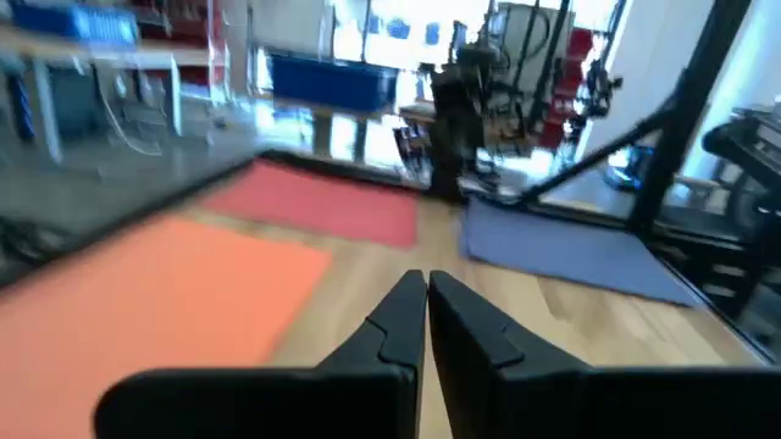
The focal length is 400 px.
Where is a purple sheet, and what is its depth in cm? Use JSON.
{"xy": [598, 256], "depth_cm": 65.1}
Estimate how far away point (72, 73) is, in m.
2.927
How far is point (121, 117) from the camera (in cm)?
359.6
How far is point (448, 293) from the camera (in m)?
0.088
